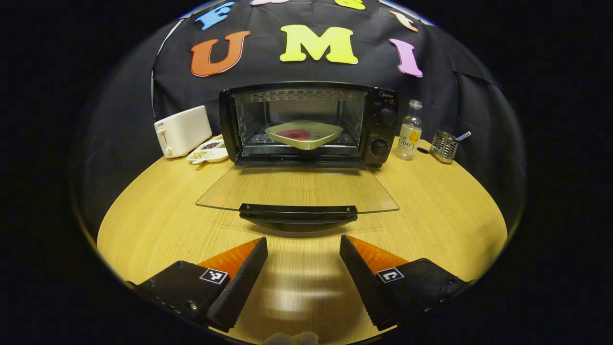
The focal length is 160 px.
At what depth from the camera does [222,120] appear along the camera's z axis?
0.238 meters

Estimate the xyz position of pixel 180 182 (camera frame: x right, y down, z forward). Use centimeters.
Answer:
(-28.5, 1.8, 26.4)

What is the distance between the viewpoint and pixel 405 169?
11.93 inches

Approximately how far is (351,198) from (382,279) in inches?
6.91

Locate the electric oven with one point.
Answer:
(308, 123)

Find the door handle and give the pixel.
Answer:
(298, 209)

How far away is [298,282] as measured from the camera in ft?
0.390

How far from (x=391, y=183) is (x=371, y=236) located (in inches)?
5.73

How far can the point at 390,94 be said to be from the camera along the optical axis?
0.648 feet

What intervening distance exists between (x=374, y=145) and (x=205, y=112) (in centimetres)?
57.9

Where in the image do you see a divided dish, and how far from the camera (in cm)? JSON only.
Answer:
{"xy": [209, 149], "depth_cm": 35.8}

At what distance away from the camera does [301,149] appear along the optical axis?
291mm

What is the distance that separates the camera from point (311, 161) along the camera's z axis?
0.947ft

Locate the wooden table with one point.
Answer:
(158, 225)

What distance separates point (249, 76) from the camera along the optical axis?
464 millimetres

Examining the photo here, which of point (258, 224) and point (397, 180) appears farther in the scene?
point (397, 180)

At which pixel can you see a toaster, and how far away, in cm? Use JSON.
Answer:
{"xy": [183, 130], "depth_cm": 33.5}

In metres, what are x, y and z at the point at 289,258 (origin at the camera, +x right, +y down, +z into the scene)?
(-0.018, 0.104, 0.146)

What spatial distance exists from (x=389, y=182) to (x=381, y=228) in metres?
0.125

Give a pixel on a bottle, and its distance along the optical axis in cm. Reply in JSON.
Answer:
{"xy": [409, 130], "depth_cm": 29.5}

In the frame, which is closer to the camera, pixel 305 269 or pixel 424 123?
pixel 305 269

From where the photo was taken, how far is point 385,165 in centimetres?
31.8

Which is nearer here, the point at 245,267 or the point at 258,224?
the point at 245,267
